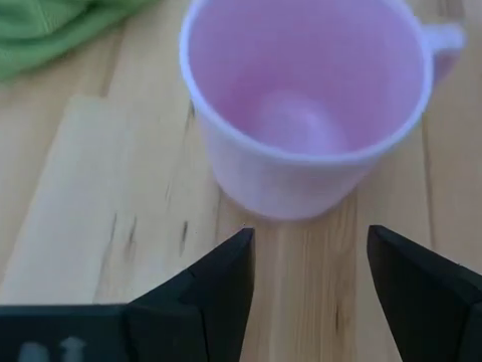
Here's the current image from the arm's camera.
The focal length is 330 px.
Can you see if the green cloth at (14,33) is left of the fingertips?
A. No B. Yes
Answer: B.
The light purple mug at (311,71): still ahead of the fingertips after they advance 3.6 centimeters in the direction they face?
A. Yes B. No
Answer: A.
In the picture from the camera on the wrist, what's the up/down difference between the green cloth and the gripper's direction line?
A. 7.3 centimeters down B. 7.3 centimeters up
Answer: B.
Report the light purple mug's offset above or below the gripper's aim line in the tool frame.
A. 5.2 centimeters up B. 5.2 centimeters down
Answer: A.
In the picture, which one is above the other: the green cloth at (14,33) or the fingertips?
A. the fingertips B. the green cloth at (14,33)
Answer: B.
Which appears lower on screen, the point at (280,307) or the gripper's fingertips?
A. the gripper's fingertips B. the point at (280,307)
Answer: B.
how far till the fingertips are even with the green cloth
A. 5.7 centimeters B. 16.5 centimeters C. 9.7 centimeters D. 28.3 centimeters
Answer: C.
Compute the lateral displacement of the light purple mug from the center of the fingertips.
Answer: 0.6 centimeters right.
